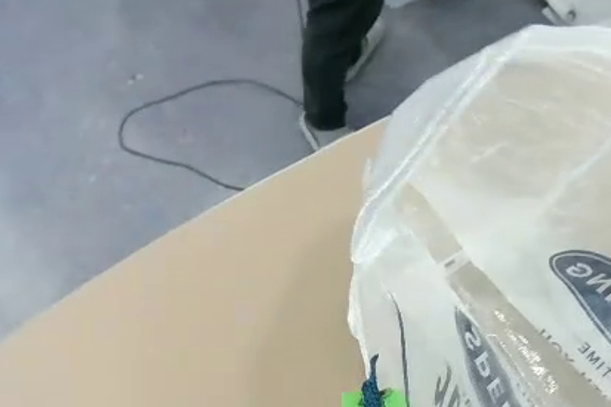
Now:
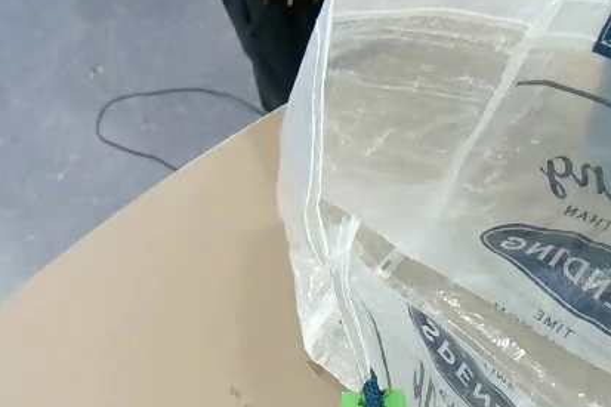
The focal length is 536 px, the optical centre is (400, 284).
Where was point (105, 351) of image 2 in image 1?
[156, 366]
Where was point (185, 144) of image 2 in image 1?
[219, 158]
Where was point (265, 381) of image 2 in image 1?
out of view
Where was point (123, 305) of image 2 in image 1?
[177, 322]
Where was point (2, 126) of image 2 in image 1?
[35, 124]
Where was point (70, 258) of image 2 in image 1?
[123, 269]
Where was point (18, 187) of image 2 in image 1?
[48, 186]
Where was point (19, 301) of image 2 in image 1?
[68, 308]
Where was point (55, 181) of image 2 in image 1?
[86, 183]
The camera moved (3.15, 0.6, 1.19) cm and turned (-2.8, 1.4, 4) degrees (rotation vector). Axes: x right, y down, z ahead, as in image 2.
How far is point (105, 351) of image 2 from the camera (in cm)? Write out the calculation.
Same point in image 1: (156, 366)
Lens distortion: too large to triangulate
Estimated depth ≈ 35.3 cm
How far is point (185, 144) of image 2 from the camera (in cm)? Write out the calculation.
Same point in image 1: (219, 158)
Lens distortion: too large to triangulate
Estimated depth ≈ 140.8 cm
